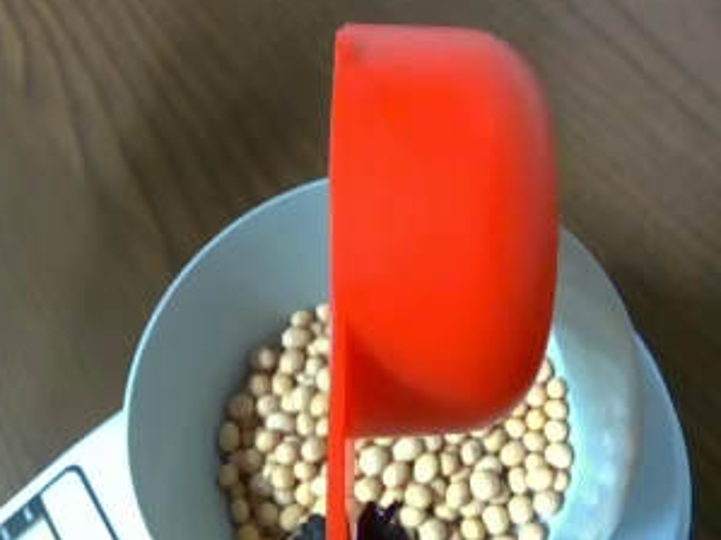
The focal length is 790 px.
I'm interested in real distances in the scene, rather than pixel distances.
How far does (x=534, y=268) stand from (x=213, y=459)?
5.42 inches

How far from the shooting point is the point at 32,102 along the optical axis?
375 millimetres

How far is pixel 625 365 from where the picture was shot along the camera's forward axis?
0.555 ft

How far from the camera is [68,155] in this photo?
1.158ft

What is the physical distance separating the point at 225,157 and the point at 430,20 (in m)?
0.107

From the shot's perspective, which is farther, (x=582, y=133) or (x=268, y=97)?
(x=268, y=97)

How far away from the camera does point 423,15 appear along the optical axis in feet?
1.143

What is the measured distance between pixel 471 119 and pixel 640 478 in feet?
0.446

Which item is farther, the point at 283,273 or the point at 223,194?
the point at 223,194

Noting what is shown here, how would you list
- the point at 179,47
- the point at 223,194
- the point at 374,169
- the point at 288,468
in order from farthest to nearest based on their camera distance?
the point at 179,47
the point at 223,194
the point at 288,468
the point at 374,169

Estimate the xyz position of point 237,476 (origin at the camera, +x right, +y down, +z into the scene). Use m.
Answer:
(-0.034, 0.056, 0.209)

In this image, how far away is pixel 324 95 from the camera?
338 millimetres

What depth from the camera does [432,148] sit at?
0.322 ft

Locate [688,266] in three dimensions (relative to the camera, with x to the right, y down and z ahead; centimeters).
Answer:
(11.0, -0.1, 26.8)

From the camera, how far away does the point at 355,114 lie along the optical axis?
3.91 inches

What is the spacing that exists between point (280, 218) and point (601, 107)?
156 millimetres

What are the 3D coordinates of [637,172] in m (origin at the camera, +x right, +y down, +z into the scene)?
(0.100, -0.035, 0.289)

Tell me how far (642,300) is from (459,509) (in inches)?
4.30

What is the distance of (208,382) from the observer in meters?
0.212

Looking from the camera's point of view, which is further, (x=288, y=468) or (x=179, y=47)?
(x=179, y=47)

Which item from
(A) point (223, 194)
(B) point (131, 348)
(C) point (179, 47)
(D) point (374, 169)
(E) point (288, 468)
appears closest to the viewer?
(D) point (374, 169)

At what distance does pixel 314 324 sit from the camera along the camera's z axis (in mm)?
230

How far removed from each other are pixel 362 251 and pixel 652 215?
8.36 inches
